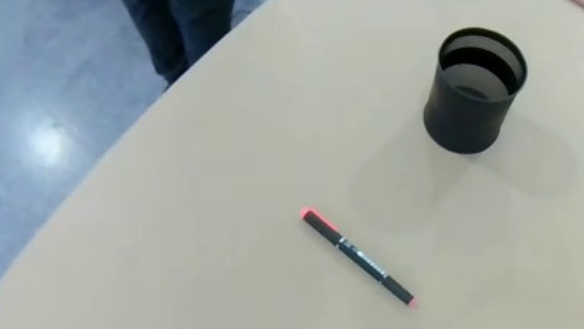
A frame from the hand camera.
Planning a pinch grasp on the pen holder: how wide is it, in m? Answer in JSON. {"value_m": 0.072}
I'm wondering how far the pen holder at (482, 71) is from the black pen at (309, 214). (in m) Answer in JSON. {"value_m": 0.225}
